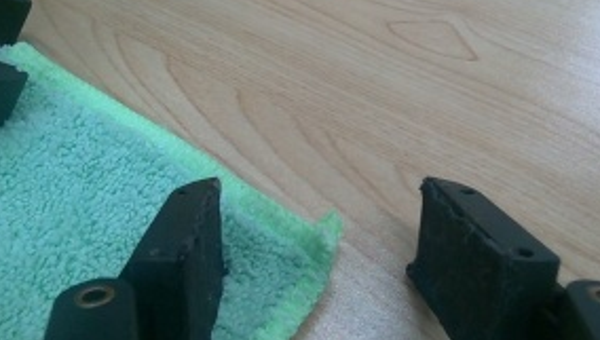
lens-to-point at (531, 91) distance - 13.8 cm.
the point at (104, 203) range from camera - 10.1 cm.
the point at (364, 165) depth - 12.5 cm.
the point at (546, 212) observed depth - 11.6 cm.
